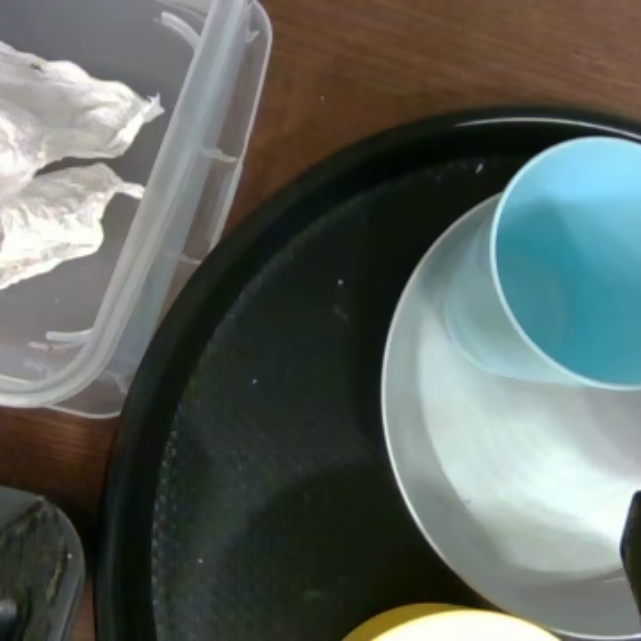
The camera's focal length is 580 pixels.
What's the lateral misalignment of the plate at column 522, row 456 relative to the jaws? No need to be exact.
7 centimeters to the right.
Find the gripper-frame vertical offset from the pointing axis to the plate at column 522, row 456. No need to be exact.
9 centimeters down.
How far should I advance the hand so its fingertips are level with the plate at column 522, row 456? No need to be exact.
13 centimeters.
